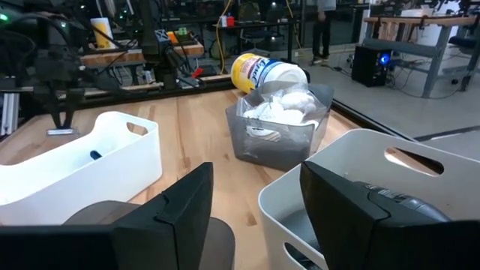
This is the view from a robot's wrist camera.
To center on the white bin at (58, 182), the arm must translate left.
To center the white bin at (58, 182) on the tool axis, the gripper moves 0.194 m left and 0.078 m down.
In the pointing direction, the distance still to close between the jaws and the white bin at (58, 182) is 0.117 m.
